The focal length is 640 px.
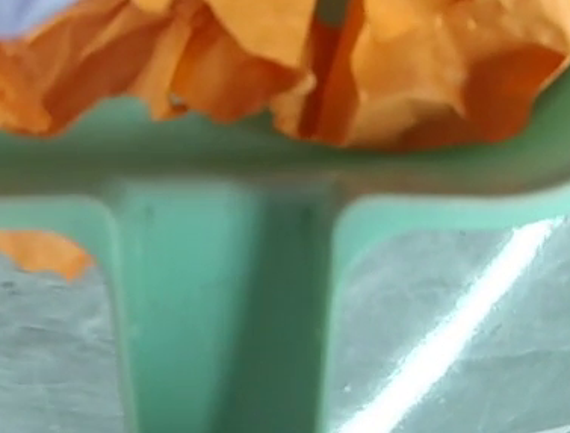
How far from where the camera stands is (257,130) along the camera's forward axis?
0.279 feet

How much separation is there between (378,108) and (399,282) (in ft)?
0.725

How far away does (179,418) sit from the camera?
0.073 m

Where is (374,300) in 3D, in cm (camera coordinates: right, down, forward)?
(4.1, 3.9, 29.2)

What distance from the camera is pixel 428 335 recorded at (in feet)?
0.973

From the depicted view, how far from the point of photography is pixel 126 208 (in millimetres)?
68

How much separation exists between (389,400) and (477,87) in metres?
0.245

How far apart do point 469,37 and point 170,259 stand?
0.147 ft

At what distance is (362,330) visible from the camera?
0.293 metres

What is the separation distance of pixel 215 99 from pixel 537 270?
25.9 cm

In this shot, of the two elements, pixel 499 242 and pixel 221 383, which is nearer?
pixel 221 383

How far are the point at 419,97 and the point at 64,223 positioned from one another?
0.046 m

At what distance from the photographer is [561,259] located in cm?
29.9

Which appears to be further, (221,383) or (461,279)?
(461,279)

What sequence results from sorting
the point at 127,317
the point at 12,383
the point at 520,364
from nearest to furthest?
the point at 127,317 < the point at 12,383 < the point at 520,364

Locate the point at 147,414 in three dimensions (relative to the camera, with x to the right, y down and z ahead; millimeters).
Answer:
(-16, 24, 72)

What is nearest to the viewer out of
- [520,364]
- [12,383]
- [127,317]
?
[127,317]

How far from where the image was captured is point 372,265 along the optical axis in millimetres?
290

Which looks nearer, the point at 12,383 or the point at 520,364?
the point at 12,383

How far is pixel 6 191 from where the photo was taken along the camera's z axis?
0.068m

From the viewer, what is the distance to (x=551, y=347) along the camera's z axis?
0.304 m

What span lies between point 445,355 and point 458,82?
9.53 inches

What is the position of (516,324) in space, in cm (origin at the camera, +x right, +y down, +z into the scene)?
(11.6, 5.5, 30.1)
